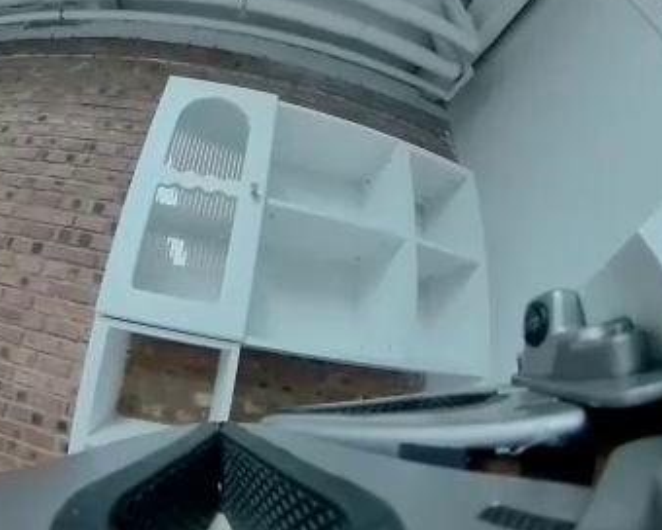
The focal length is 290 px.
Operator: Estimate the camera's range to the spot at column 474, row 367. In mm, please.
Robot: roughly 833 mm
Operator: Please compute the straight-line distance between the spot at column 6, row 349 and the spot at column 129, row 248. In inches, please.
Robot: roughly 24.5 in
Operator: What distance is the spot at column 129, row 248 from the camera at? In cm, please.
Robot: roughly 48.7 cm
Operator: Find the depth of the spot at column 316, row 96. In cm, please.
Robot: roughly 128.6 cm
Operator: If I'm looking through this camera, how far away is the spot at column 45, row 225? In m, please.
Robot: roughly 0.646 m
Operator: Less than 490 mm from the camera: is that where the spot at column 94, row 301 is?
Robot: no
